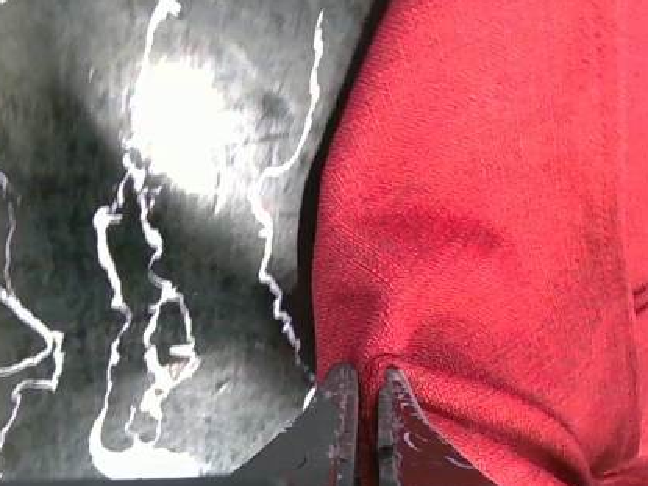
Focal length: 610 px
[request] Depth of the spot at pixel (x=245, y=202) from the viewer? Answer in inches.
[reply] 5.7
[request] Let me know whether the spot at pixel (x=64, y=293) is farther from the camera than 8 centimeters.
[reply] yes
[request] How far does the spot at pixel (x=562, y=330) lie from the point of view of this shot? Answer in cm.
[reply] 19.4
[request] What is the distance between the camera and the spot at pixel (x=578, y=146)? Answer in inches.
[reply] 7.1
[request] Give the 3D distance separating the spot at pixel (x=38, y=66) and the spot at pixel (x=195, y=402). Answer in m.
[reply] 0.083
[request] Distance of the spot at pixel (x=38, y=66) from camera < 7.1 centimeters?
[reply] no
